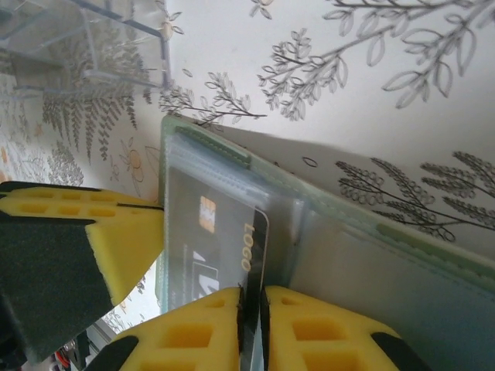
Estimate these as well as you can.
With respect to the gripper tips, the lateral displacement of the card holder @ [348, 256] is 2.7 cm to the right.
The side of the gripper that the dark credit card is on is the left.
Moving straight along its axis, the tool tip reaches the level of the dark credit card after 1.5 cm.
